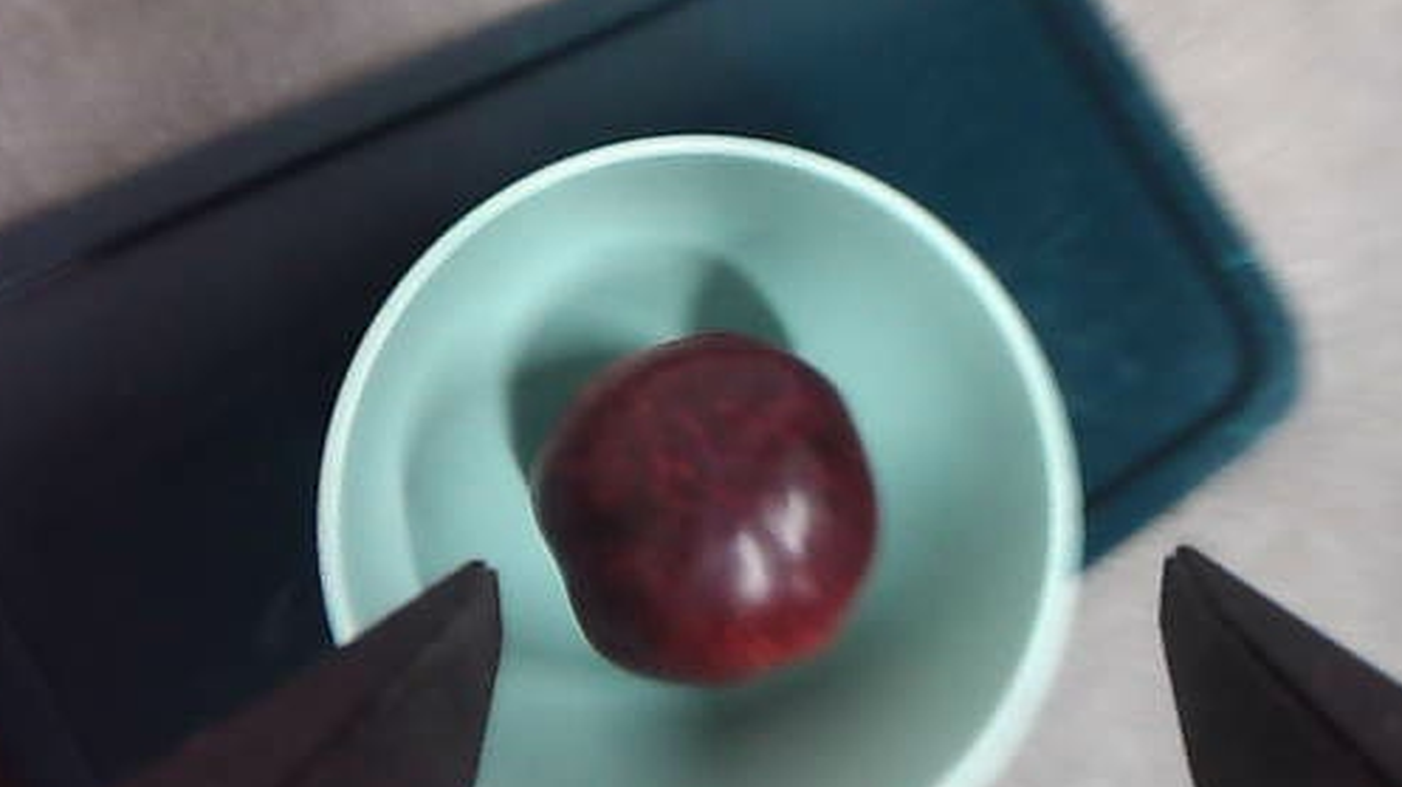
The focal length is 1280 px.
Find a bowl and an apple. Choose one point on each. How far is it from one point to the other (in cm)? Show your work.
Bowl: pixel (593, 289), depth ~ 25.4 cm
Apple: pixel (706, 500), depth ~ 20.8 cm
Gap across the image ~ 4.4 cm
Depth gap = 25.4 - 20.8 = 4.6 cm
Straight-line distance = sqrt(gap across the image**2 + depth gap**2) = sqrt(4.4**2 + 4.6**2) = 6.4 cm
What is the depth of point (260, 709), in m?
0.093
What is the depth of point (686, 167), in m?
0.230
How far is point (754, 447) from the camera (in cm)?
21.4
